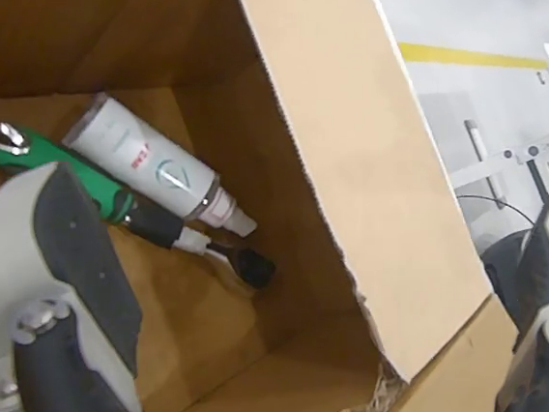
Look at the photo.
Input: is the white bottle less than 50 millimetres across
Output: yep
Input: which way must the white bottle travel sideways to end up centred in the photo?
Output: right
